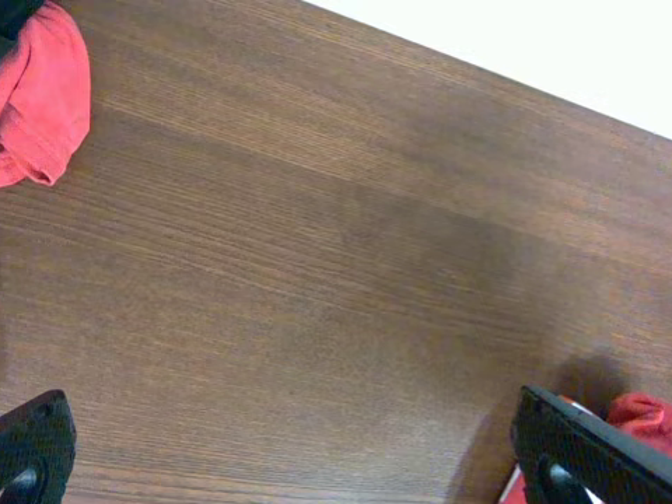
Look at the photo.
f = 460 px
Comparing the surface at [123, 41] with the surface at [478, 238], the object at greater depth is the surface at [478, 238].
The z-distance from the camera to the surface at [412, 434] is 0.365 meters.
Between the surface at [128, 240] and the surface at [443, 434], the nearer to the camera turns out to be the surface at [128, 240].
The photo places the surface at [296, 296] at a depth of 0.352 meters.
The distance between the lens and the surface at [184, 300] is 0.325 meters.
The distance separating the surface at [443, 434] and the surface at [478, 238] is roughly 0.168 meters.
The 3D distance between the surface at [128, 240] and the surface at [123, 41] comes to 0.158 meters.
